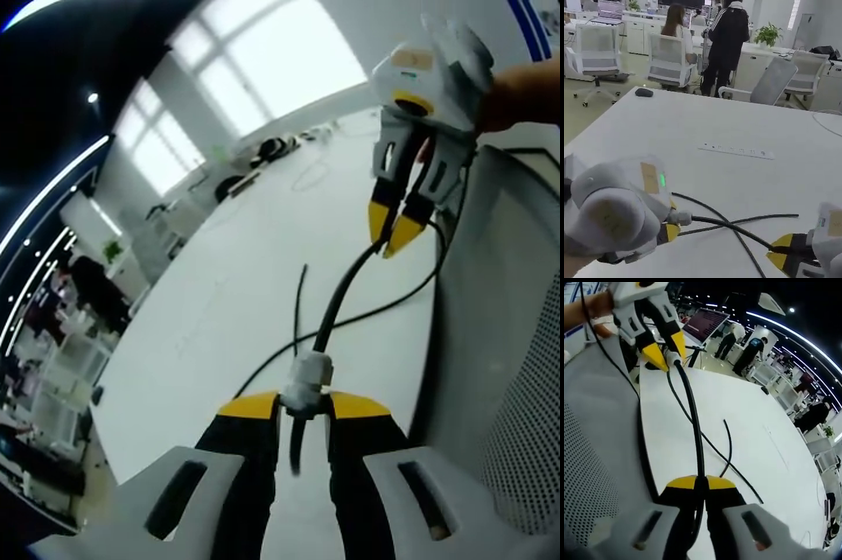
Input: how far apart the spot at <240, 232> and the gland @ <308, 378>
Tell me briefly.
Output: The spot at <240, 232> and the gland @ <308, 378> are 85.4 cm apart.
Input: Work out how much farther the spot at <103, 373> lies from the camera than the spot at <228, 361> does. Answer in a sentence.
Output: Relative to the camera, the spot at <103, 373> is deeper than the spot at <228, 361> by 38.3 cm.
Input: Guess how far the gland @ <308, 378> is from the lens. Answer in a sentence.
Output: The distance from the camera to the gland @ <308, 378> is 10.3 cm.
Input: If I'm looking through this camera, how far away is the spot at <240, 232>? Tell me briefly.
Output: The depth of the spot at <240, 232> is 91.2 cm.
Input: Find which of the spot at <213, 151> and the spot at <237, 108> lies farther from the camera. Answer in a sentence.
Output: Given the spot at <213, 151> and the spot at <237, 108>, the farther one from the lens is the spot at <213, 151>.
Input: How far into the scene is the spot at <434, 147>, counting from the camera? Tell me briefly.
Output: The depth at the spot at <434, 147> is 14.8 cm.
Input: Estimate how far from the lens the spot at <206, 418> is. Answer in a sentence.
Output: The spot at <206, 418> lies at roughly 41.1 cm from the camera.
